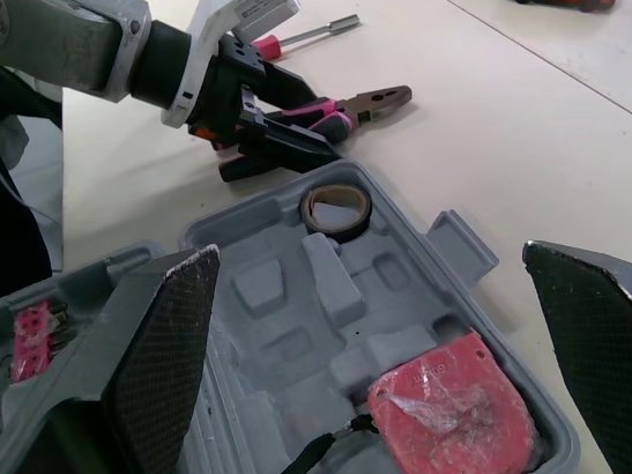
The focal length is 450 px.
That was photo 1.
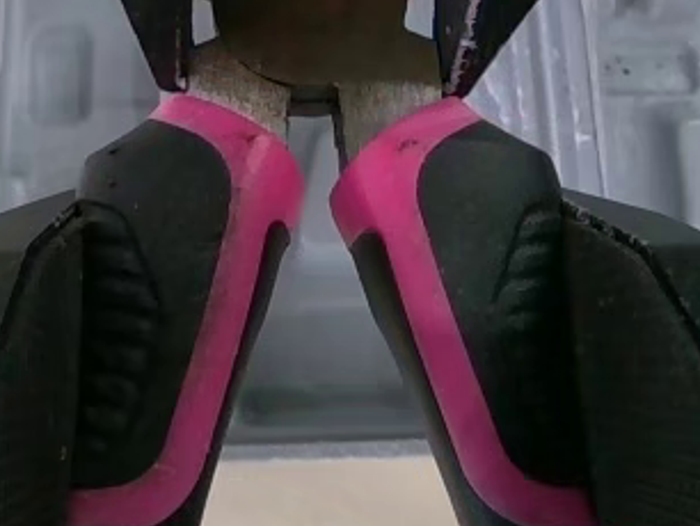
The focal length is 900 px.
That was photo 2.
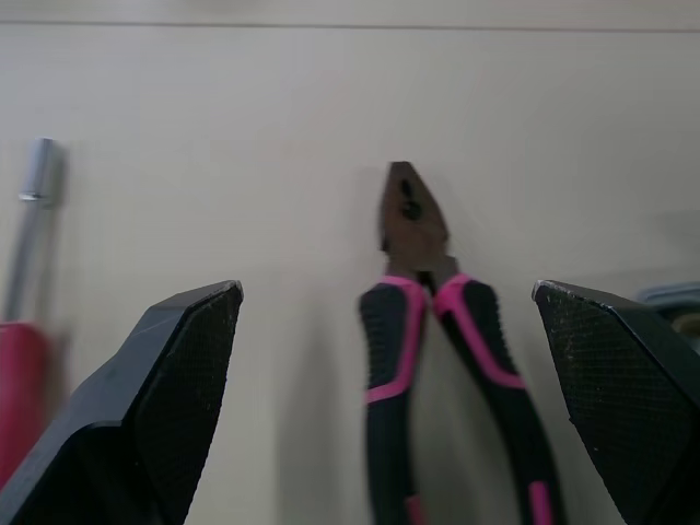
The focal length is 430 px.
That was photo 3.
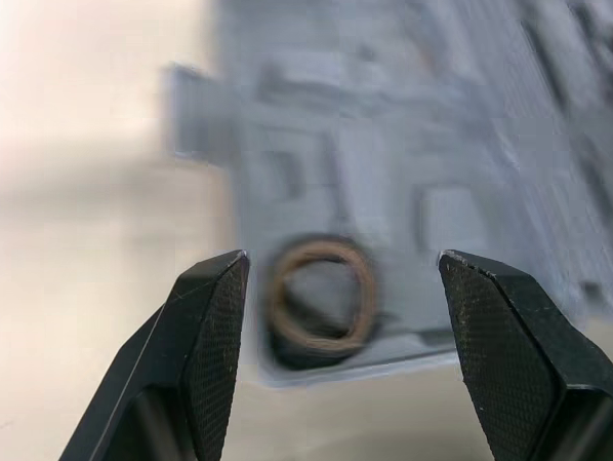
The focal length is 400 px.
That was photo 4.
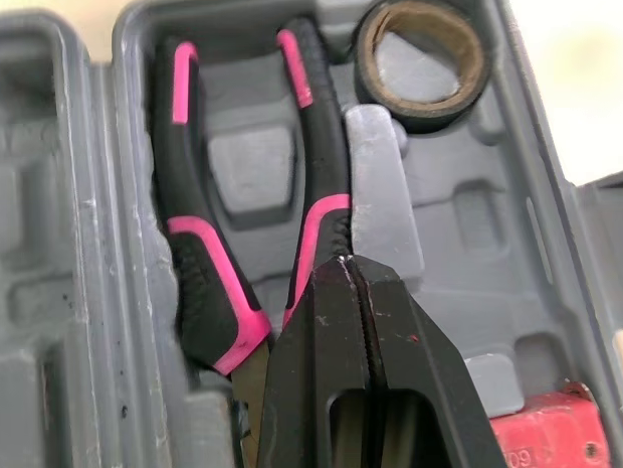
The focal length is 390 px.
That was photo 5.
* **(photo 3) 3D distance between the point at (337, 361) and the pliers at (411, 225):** 6.0 cm
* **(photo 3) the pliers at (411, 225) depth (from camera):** 16.6 cm
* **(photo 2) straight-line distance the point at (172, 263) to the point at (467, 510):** 3.4 cm
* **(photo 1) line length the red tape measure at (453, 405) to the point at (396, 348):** 3.5 cm
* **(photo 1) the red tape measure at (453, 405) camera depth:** 18.0 cm
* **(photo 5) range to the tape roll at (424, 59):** 12.2 cm
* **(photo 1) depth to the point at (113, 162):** 36.3 cm
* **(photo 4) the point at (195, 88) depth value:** 15.3 cm
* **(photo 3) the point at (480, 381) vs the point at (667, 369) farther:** The point at (480, 381)
